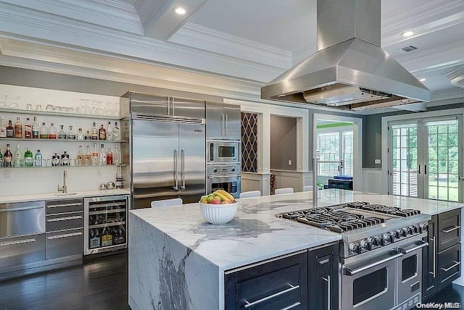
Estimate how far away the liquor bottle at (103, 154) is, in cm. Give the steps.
Edge pixels: (103, 143), (103, 164)
Real span ≈ 32.5 cm
Apparent span = 164 - 143 = 21 px
Focal length ≈ 300 px
Distance from the camera = focal length × real span / apparent span = 300 × 32.5 / 21 = 464.3 cm
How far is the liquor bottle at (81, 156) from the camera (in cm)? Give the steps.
Edge pixels: (81, 145), (81, 165)
Real span ≈ 30.4 cm
Apparent span = 165 - 145 = 20 px
Distance from the camera = focal length × real span / apparent span = 300 × 30.4 / 20 = 456.0 cm
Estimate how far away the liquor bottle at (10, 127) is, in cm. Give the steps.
Edge pixels: (10, 120), (10, 137)
Real span ≈ 22.6 cm
Apparent span = 137 - 120 = 17 px
Distance from the camera = focal length × real span / apparent span = 300 × 22.6 / 17 = 398.8 cm
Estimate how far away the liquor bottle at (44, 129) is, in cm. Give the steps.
Edge pixels: (44, 122), (43, 138)
Real span ≈ 23.3 cm
Apparent span = √((44 - 43)² + (138 - 122)²) = 16 px
Distance from the camera = focal length × real span / apparent span = 300 × 23.3 / 16 = 436.9 cm
